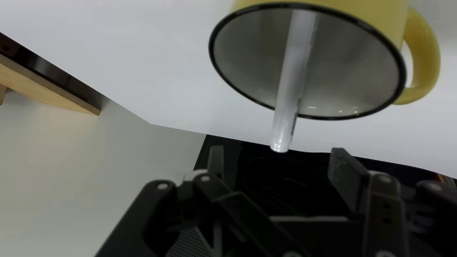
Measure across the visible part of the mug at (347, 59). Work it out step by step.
True size ≈ 12.3 cm
Endpoints: (211, 59), (440, 59)
Apparent size = 440 - 211 = 229 px
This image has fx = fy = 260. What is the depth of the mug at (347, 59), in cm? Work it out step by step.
Depth = focal length * true size / apparent size = 260 * 12.3 / 229 = 14.0 cm
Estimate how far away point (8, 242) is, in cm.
118.3
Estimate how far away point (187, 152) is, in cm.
119.4
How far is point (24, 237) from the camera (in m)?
1.18
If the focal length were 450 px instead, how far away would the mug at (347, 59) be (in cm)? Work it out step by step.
Depth = focal length * true size / apparent size = 450 * 12.3 / 229 = 24.2 cm
